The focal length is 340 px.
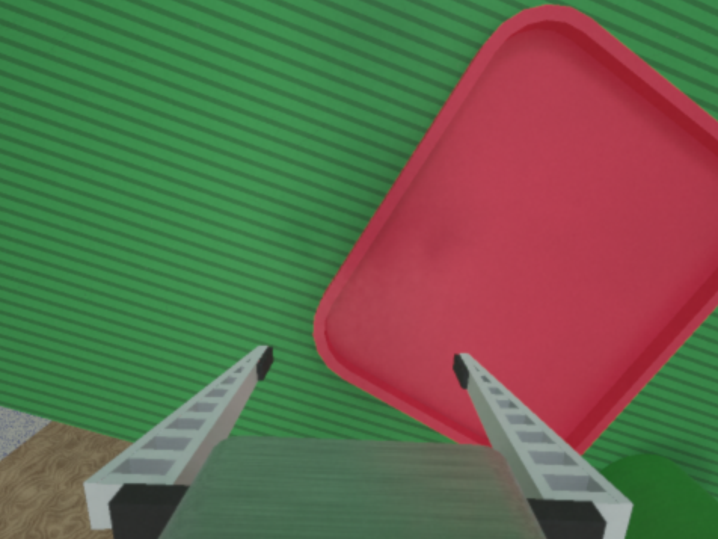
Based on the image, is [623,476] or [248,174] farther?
[623,476]

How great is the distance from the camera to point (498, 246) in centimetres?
23.2

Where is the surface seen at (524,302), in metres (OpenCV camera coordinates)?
(0.117, 0.023, 0.241)

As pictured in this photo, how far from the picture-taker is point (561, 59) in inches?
7.99

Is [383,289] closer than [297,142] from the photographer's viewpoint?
No

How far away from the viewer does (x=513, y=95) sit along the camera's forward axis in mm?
208

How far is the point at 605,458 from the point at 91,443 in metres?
0.703

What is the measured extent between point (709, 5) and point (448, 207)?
0.191m

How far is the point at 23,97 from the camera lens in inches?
8.45

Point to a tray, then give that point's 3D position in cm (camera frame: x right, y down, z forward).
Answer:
[543, 236], at (12.5, -2.3, 23.0)

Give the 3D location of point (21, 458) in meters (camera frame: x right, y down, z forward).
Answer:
(-0.485, 0.270, 0.513)

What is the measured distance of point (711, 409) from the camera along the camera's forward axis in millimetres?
265

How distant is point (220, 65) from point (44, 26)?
10.3cm

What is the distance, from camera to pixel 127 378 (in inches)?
10.32

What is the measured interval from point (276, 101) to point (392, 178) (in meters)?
0.087

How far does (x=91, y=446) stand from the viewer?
22.17 inches

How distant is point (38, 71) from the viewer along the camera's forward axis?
21.1 centimetres
